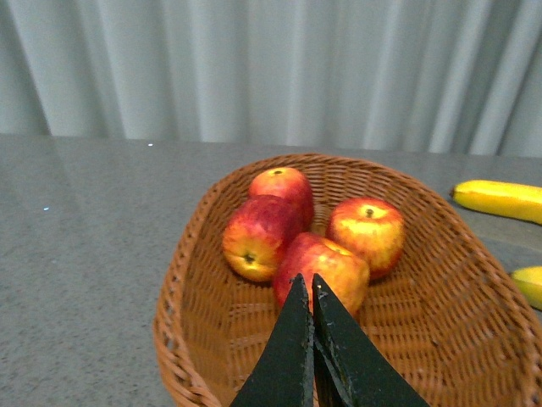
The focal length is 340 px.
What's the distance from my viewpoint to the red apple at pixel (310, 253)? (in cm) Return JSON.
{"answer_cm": 23.2}
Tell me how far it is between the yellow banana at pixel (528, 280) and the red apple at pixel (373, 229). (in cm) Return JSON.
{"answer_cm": 14.8}
